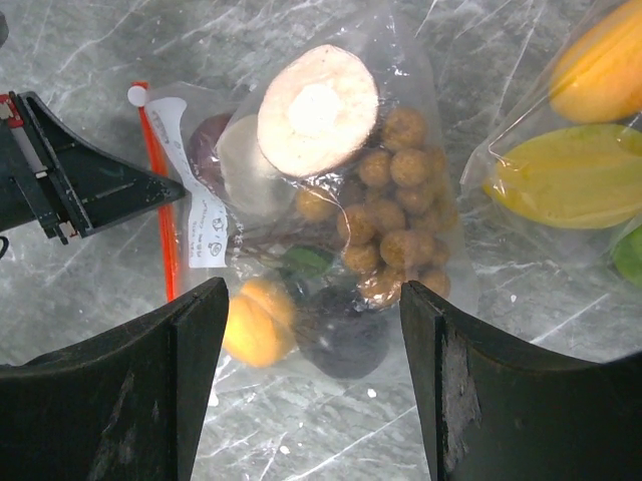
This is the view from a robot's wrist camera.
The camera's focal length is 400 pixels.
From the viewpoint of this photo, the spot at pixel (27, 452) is 5.5cm away.
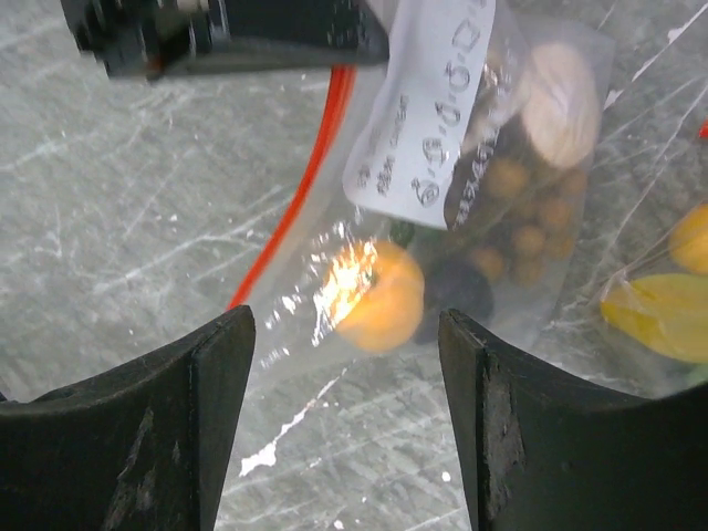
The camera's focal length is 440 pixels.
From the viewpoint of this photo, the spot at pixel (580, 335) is 34.7cm away.
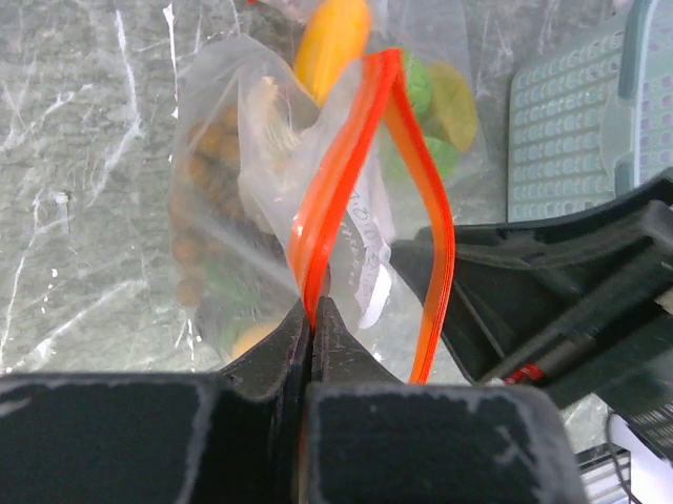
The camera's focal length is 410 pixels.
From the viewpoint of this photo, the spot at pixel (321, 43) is 34.8cm away.
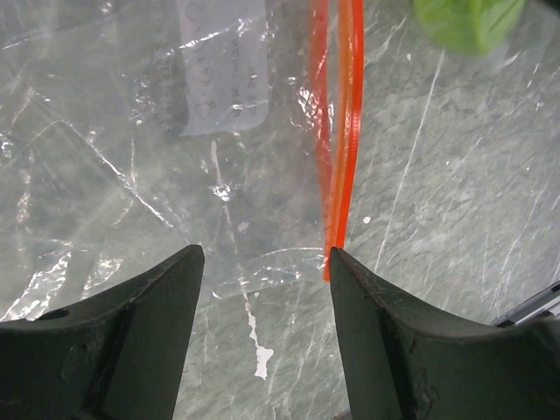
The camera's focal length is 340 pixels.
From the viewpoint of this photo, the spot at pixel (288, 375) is 31.6cm away.
